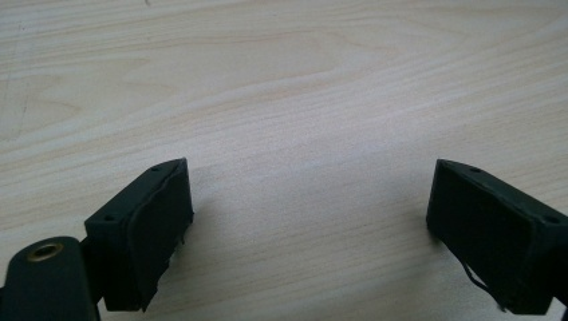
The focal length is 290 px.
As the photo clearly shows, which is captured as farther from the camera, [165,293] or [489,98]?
[489,98]

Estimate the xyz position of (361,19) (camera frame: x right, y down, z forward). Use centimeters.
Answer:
(4.1, -7.4, 15.1)

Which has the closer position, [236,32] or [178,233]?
[178,233]

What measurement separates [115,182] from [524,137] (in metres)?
0.164

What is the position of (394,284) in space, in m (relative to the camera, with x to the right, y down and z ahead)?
(0.036, 0.040, 0.093)

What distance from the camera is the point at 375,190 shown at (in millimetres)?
107

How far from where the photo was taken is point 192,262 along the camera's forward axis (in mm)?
96

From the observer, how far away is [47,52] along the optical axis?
142 millimetres

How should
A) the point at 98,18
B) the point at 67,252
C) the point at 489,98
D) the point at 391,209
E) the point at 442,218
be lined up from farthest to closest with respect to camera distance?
1. the point at 98,18
2. the point at 489,98
3. the point at 391,209
4. the point at 442,218
5. the point at 67,252

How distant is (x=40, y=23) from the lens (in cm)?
15.2

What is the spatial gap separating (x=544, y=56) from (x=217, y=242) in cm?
17.2

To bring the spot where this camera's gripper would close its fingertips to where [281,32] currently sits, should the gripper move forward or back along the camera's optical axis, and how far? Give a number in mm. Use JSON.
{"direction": "forward", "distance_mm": 34}

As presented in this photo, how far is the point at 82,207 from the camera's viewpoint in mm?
105

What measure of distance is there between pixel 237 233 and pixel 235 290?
0.018 metres

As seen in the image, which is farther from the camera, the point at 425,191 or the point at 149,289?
the point at 425,191

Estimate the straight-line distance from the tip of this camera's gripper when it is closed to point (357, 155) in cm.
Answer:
2.0

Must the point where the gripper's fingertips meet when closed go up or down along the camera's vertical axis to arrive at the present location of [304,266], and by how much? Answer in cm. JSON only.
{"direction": "down", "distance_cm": 2.9}

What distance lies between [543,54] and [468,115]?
0.059 m

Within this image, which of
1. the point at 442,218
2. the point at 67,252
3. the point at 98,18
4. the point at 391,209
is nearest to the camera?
the point at 67,252

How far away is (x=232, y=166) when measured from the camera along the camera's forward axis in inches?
4.43

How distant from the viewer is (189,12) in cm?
15.4

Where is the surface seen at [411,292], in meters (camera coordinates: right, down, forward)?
(0.041, 0.042, 0.092)

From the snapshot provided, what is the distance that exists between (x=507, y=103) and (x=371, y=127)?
63mm

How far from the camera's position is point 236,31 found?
0.483 ft

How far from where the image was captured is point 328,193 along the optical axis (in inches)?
4.22

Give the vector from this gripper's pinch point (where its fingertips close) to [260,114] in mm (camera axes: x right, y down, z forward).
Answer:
(-20, -26, 11)
